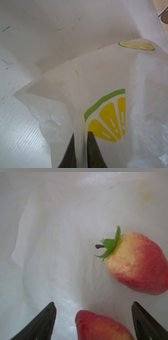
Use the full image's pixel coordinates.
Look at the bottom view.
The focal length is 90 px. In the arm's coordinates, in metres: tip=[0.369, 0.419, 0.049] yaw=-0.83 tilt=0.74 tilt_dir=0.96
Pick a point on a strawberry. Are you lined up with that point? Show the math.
Strawberry: at (141, 265)
Spot straight below the gripper: (97, 299)
Error right in the image ≈ 0.048 m
Error up in the image ≈ 0.038 m
Image right, in the arm's axes = (cos(yaw), sin(yaw)) = (cos(-0.83), sin(-0.83)) = (0.675, -0.738)
Image up, in the arm's axes = (-sin(yaw), cos(yaw)) = (0.738, 0.675)
Move = error right × image right + error up × image up = 0.048 × (0.675, -0.738) + 0.038 × (0.738, 0.675) = (0.060, -0.010) m
New position = tip + move = (0.369, 0.419) + (0.060, -0.010) = (0.429, 0.409) m
Distance to move = √(0.060² + (-0.010)²) = 0.061 m
Lined up (within 0.02 m)? 0.061 ≥ 0.02, so no
